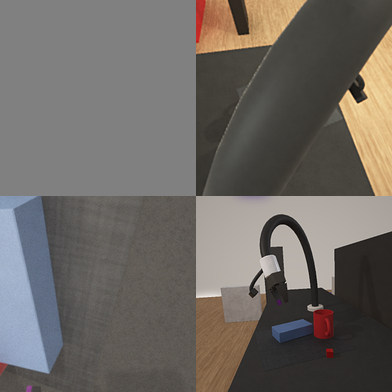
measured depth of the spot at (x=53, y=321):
0.190 m
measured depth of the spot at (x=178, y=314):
0.175 m
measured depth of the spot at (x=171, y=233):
0.145 m
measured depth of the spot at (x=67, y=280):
0.180 m
